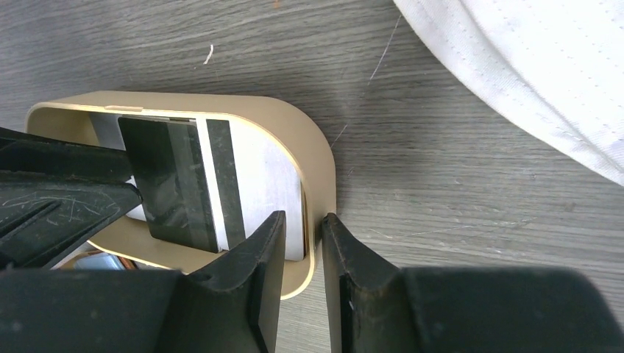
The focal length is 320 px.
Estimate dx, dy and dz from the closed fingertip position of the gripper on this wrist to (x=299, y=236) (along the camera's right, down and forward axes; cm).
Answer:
(-0.1, 1.2, 2.3)

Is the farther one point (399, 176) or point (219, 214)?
point (219, 214)

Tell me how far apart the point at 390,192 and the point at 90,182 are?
0.494 ft

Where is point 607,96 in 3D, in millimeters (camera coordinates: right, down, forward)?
(96, -27, 101)

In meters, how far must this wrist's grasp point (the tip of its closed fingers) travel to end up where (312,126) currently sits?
0.044

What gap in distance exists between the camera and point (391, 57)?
134 mm

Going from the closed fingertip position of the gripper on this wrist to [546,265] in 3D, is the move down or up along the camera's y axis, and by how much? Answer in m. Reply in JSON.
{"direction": "down", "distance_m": 0.022}

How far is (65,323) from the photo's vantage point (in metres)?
0.031

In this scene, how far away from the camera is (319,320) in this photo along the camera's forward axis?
0.227 m

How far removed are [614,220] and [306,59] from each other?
5.80 inches

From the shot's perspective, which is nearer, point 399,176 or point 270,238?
point 270,238

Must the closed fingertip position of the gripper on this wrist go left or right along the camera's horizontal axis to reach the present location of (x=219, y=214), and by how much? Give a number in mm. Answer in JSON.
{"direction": "left", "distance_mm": 49}

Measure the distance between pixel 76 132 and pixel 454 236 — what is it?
0.236 meters

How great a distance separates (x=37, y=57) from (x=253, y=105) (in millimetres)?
187

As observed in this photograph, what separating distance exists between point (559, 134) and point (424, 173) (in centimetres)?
5.3

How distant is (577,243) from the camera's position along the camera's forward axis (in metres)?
0.138

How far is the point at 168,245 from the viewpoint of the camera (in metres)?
0.206

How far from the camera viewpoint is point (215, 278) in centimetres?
7.3

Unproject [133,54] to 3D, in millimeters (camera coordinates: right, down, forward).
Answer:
(-103, -74, 185)

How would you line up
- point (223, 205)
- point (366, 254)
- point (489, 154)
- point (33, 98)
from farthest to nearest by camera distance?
1. point (33, 98)
2. point (223, 205)
3. point (489, 154)
4. point (366, 254)

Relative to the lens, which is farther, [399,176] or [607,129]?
[399,176]

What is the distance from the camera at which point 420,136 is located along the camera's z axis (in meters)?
0.144

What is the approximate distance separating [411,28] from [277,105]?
0.213ft

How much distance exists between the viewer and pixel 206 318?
1.84 inches

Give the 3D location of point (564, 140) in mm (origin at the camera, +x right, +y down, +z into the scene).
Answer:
(97, -15, 120)

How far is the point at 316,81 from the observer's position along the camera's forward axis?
0.151 m

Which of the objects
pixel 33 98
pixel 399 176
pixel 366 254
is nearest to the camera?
pixel 366 254
